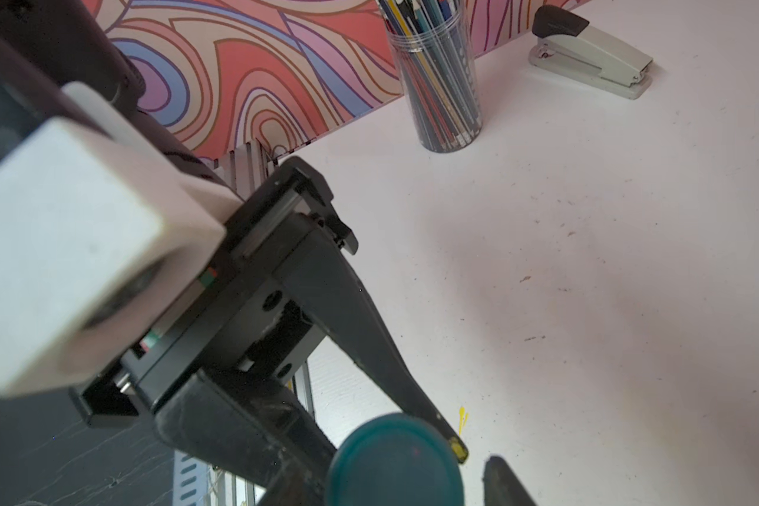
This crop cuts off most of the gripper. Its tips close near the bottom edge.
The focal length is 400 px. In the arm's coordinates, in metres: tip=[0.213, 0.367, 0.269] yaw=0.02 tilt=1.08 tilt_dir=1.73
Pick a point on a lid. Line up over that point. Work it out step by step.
Lid: pixel (395, 505)
Spot straight below the gripper: (399, 480)
Error right in the image: about -0.001 m
Error up in the image: about -0.005 m
Image right, in the arm's axes = (cos(yaw), sin(yaw)) = (cos(0.02), sin(0.02)) = (1.000, 0.020)
Image up, in the arm's axes = (-sin(yaw), cos(yaw)) = (-0.020, 1.000)
Move = error right * image right + error up * image up = -0.001 * (1.000, 0.020) + (-0.005) * (-0.020, 1.000) = (-0.001, -0.005) m
Target = tip + move = (0.213, 0.367) + (-0.001, -0.005) = (0.212, 0.362) m
Length of the move = sqrt((-0.001)^2 + (-0.005)^2) = 0.005 m
Already lined up (within 0.02 m)? 0.005 < 0.02, so yes
